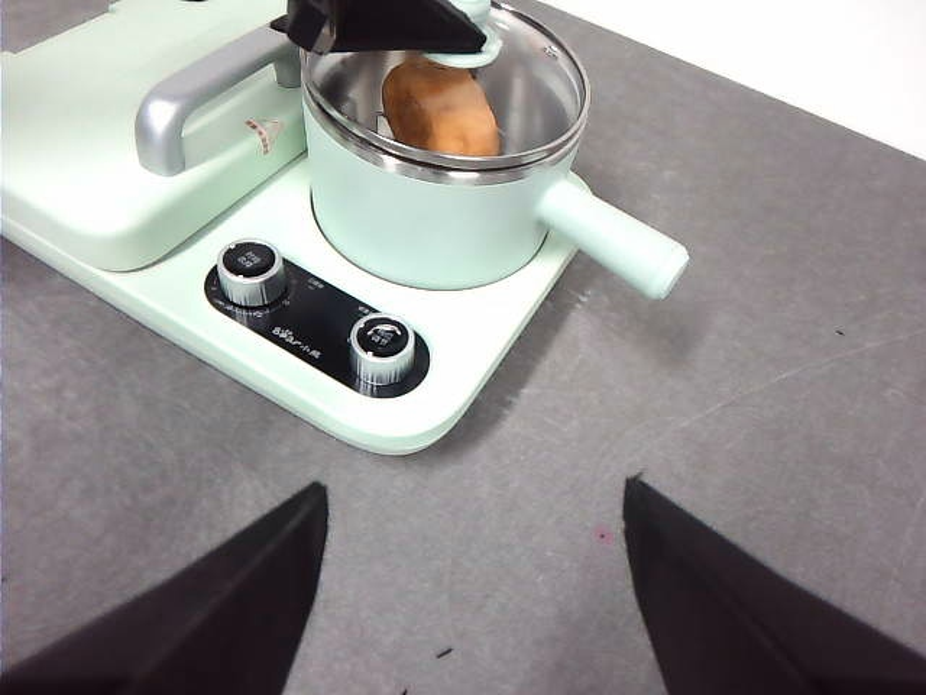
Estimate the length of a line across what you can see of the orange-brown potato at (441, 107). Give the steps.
Physical size ≈ 7.1 cm
Opposite edges: (382, 93), (496, 120)
Apparent size = sqrt((496 - 382)^2 + (120 - 93)^2) = 117 px
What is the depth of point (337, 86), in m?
0.364
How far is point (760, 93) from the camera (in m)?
0.687
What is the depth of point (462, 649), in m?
0.322
